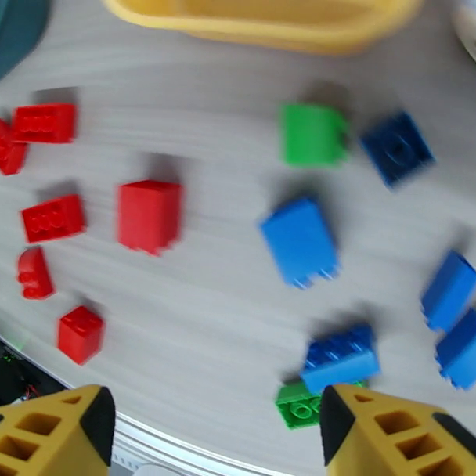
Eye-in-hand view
**Question:** Suppose something hits the green lego @ (315, 131) on the side next to the blue brick @ (445, 298). Does the green lego @ (315, 131) move left or right in the image?
**Answer:** left

**Question:** In the horizontal range covered by the blue brick @ (445, 298) and the green lego @ (315, 131), is the blue brick @ (445, 298) at the left or right end?
**Answer:** right

